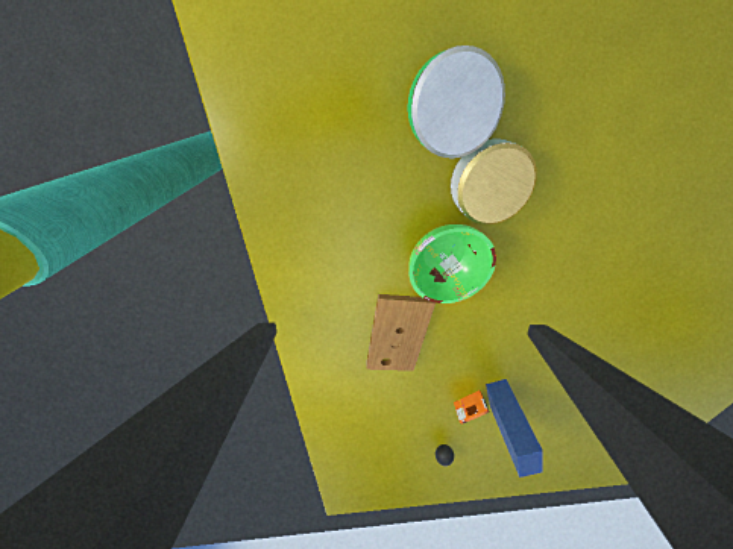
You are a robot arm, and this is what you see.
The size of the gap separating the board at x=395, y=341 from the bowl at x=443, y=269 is 3.1 cm.
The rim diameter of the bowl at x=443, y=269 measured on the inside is 9.7 cm.
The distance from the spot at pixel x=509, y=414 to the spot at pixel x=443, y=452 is 24.2 cm.
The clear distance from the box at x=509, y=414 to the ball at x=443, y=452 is 15.5 cm.
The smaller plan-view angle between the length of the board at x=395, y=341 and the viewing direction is 9 degrees.
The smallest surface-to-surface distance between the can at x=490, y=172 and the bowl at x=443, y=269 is 0.6 cm.
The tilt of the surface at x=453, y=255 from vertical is 89 degrees.
